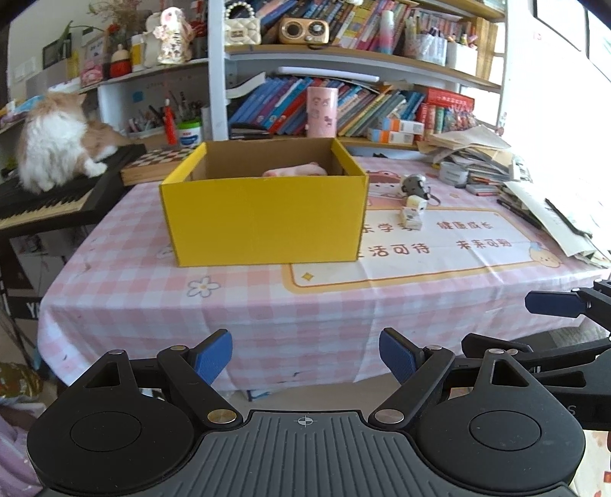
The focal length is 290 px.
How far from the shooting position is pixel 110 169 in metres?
0.59

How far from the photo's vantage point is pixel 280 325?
1.062ft

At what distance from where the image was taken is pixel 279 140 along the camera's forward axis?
459 millimetres

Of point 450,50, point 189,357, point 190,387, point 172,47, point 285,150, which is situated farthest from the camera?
point 450,50

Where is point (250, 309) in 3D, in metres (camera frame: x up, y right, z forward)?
(-0.051, -0.062, 0.306)

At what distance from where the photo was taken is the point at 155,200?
523 mm

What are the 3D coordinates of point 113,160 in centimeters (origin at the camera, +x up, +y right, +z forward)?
(28.6, -53.9, 62.5)

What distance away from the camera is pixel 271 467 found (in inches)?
1.74

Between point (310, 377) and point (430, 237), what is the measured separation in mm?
289

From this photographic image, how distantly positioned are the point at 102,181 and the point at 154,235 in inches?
13.36

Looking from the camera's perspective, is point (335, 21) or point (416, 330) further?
point (335, 21)

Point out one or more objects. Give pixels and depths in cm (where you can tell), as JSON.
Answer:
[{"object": "fluffy cat", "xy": [54, 145]}, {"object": "small grey toy", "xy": [414, 184], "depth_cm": 49.8}, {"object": "yellow box", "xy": [264, 218], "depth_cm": 31.9}, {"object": "table", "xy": [153, 306], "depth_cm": 29.2}, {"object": "piano keyboard", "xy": [50, 199]}]

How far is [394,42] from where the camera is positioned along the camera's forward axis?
670mm

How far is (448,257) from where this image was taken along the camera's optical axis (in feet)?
1.28

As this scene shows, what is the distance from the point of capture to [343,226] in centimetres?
33.7

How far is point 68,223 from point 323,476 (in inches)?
28.83

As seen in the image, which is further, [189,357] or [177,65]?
[177,65]

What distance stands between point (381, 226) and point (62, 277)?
1.707ft
